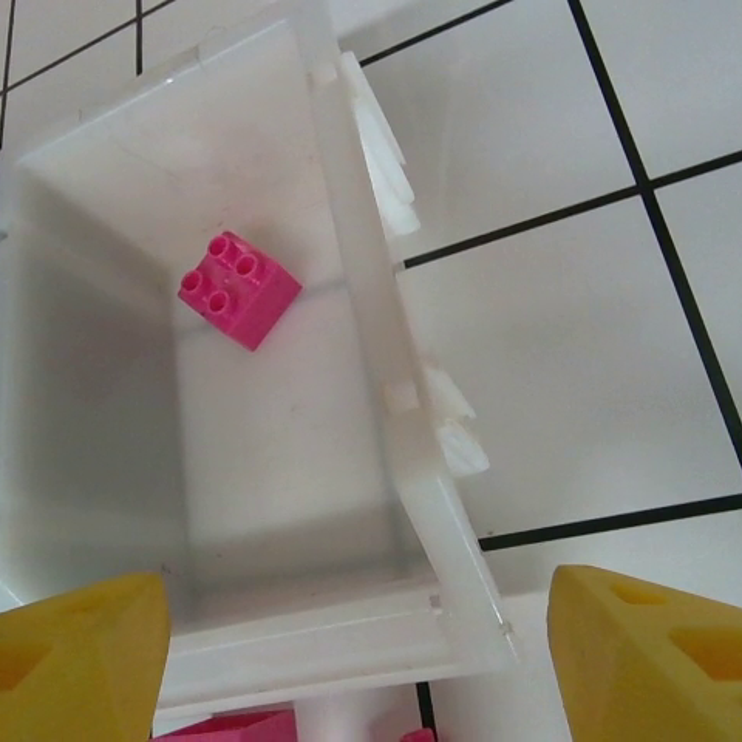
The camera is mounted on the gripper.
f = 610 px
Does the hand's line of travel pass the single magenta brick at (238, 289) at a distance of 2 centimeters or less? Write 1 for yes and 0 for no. 0
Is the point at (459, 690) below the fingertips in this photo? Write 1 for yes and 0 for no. 1
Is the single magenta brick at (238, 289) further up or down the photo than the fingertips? up
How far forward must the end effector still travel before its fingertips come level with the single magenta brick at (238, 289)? approximately 144 millimeters
